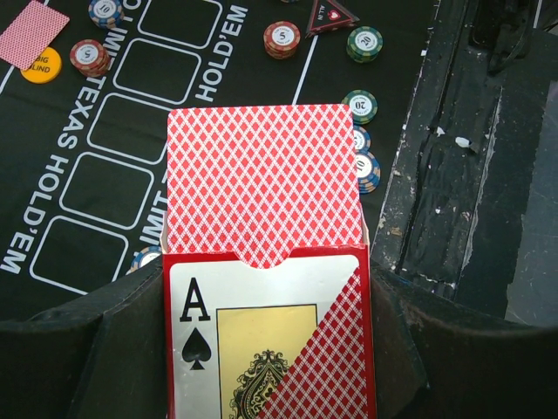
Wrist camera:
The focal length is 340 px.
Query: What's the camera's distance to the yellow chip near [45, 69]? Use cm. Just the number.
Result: 41.1
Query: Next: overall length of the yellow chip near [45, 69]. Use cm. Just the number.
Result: 4.7
